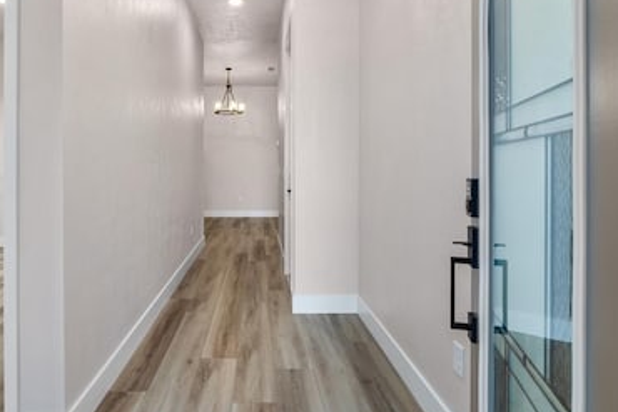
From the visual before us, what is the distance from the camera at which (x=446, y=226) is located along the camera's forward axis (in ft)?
6.22

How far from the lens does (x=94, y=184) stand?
1995mm

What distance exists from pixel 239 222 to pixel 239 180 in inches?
46.9

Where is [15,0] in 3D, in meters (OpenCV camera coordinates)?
(-1.15, -0.80, 1.58)

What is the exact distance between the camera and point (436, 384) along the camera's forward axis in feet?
6.74

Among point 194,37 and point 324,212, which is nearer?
point 324,212

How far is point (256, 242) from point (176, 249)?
2.60m

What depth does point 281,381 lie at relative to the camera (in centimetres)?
242

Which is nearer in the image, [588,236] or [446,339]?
[588,236]

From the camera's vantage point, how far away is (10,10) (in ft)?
5.19

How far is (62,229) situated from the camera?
5.53ft

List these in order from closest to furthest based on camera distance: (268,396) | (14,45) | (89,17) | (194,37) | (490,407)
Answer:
(490,407) < (14,45) < (89,17) < (268,396) < (194,37)

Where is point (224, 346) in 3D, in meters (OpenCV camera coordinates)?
(-0.55, 0.87, 2.84)

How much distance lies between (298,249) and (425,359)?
152cm

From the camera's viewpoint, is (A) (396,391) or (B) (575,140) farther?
(A) (396,391)

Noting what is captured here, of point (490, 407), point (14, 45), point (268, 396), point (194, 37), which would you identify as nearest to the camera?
point (490, 407)

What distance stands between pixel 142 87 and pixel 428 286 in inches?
84.1

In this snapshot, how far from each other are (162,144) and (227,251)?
273 cm

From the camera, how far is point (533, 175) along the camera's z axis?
1021 mm

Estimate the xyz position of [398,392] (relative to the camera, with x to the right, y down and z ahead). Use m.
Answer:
(0.43, 0.92, 2.35)

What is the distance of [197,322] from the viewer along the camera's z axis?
324 cm

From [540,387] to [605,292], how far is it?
0.47 meters

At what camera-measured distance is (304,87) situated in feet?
11.1
